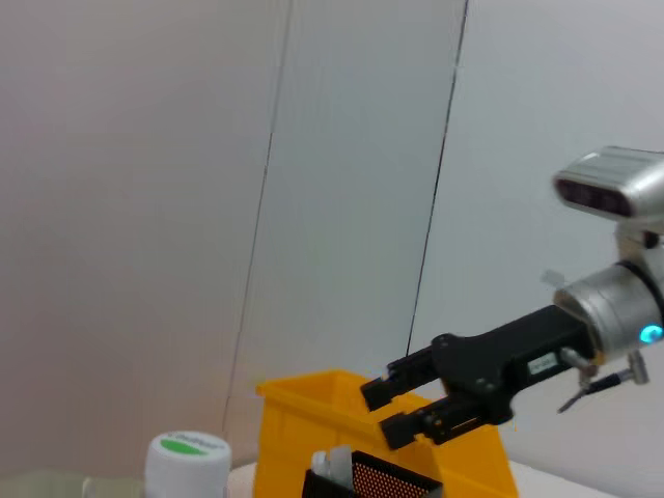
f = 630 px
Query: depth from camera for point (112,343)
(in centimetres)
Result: 53.6 centimetres.
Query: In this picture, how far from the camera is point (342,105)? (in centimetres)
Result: 75.6 centimetres.
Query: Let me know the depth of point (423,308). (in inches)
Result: 38.8 inches.
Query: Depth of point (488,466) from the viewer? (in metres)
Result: 0.589 metres.
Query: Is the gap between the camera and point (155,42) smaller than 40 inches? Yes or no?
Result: Yes.
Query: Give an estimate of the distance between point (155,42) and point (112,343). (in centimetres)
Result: 25.4 centimetres.
